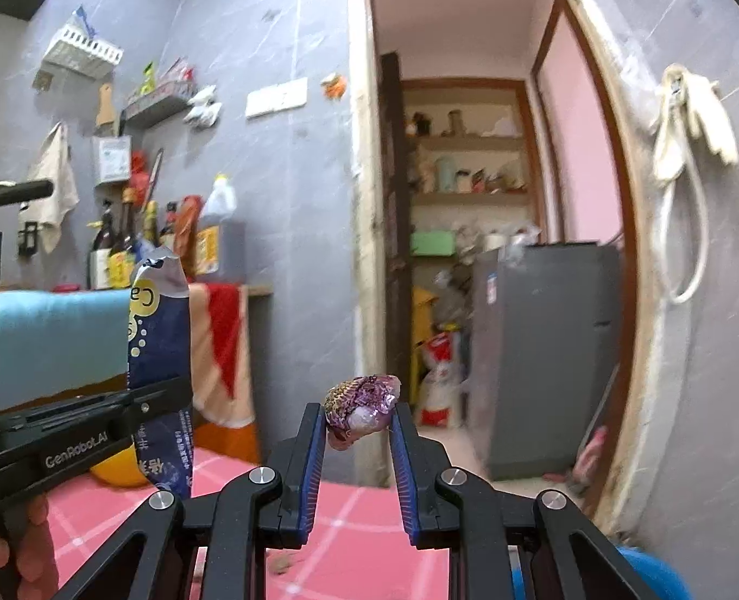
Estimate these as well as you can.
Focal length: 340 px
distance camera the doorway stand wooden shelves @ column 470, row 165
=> 1.816 m.
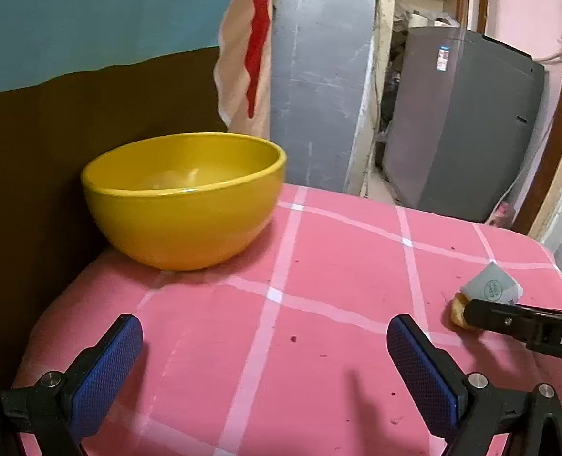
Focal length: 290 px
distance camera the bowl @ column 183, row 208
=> 0.125 m.
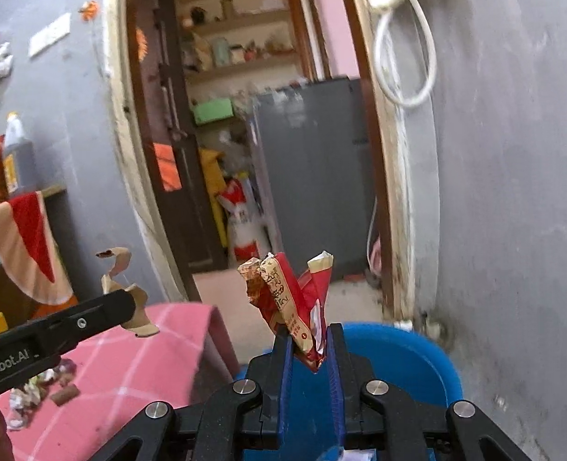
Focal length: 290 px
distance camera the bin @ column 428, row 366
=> 0.256 m.
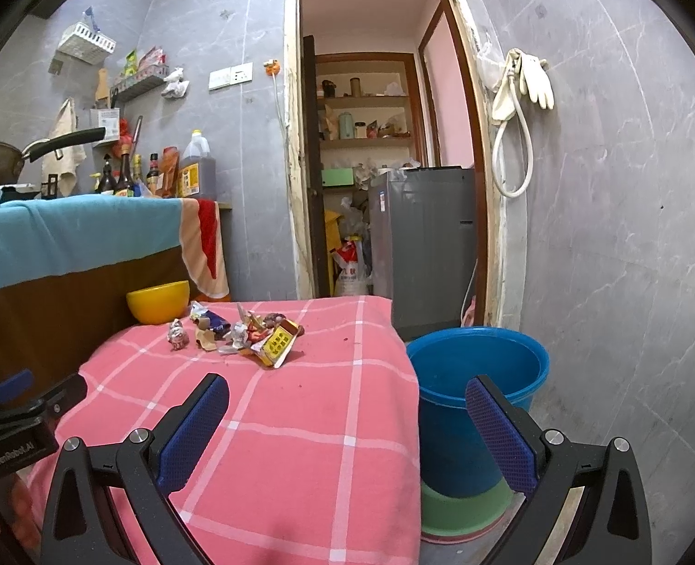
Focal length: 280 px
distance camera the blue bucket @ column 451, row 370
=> 0.529 m.
